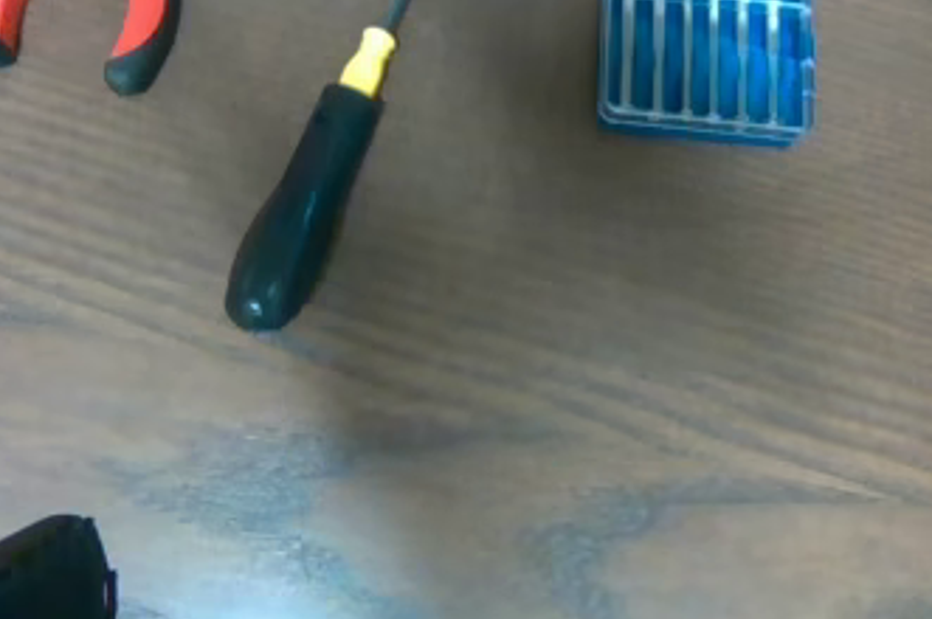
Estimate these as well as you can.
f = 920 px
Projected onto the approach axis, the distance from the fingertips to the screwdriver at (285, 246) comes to one hundred sixty-four millimetres.
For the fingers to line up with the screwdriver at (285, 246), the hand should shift seventy-eight millimetres left.
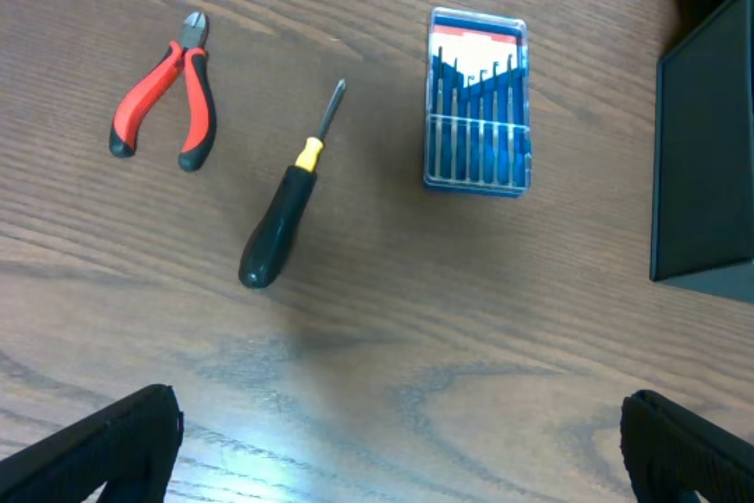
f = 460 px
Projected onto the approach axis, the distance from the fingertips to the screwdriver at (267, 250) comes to one hundred sixty-three millimetres.
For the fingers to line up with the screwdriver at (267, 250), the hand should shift seventy-seven millimetres left.
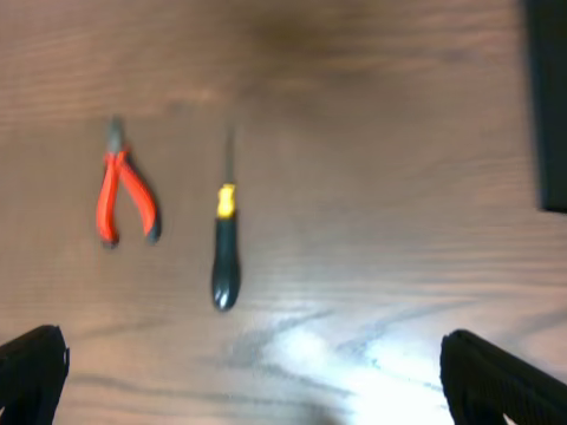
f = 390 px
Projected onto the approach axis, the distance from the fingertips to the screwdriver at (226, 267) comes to one hundred ninety millimetres.
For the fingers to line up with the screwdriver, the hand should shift twenty-three millimetres left.
